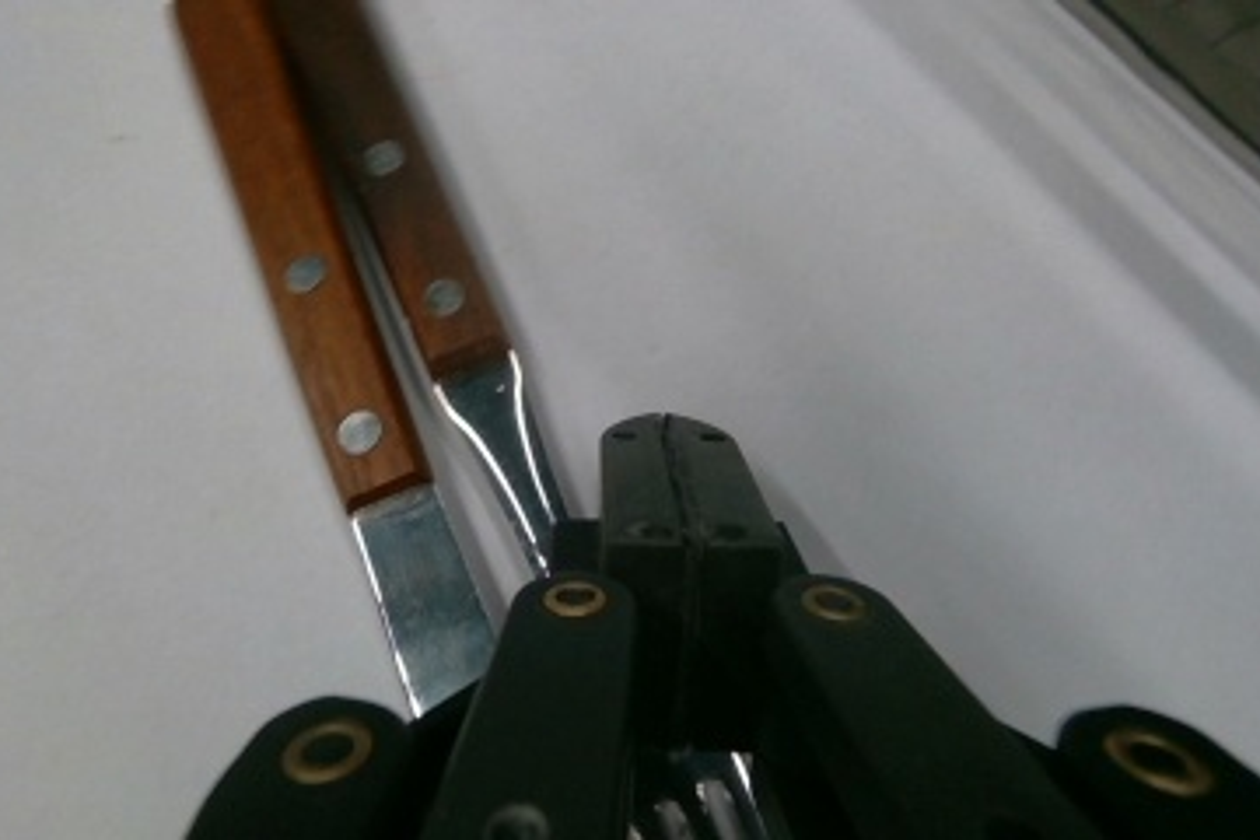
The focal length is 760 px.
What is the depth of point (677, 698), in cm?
7.7
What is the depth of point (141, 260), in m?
0.125
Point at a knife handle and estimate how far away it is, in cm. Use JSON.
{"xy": [334, 341], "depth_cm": 11.1}
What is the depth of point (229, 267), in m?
0.125
